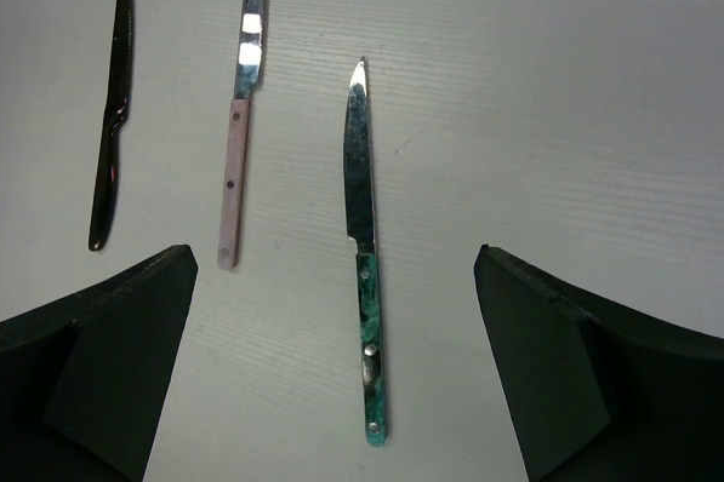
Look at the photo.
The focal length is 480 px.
**With the camera looking straight north, which compass direction, west or east, leads from the teal-handled knife located at (358, 188) toward the black knife located at (121, 61)?**
west

**Suppose this photo were printed on window glass so it reads correctly from indoors. Seen from outdoors, is the teal-handled knife located at (358, 188) to the left or right of the black knife located at (121, 61)?**
left

